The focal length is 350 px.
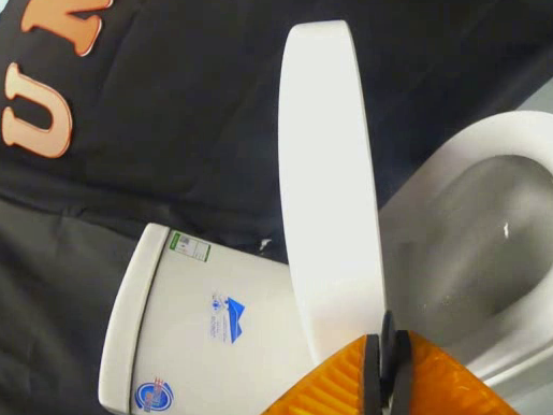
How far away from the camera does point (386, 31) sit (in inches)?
30.73

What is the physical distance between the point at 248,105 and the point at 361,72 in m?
0.336

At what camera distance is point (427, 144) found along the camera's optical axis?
106.3cm

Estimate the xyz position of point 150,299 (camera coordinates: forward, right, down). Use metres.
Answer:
(0.489, -0.196, 0.152)

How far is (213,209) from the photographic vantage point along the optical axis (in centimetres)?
133.5

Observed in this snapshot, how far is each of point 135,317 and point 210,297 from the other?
0.130m

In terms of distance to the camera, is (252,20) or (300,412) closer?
(300,412)

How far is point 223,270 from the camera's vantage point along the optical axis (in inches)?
23.02

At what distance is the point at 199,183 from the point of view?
123.4cm

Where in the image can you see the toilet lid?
(329, 173)

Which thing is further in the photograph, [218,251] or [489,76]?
[489,76]

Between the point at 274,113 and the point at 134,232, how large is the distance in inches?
29.80

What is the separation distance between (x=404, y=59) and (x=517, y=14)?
1.236 feet

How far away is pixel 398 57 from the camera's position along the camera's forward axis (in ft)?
2.730

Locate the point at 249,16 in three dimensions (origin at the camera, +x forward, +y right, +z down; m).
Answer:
(0.779, -0.106, -0.544)

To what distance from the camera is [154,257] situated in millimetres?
552

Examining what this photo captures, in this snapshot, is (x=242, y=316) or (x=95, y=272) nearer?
(x=242, y=316)

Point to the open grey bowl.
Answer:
(493, 227)

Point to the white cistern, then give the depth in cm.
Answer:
(192,334), 46.7 cm

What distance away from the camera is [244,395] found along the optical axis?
410mm
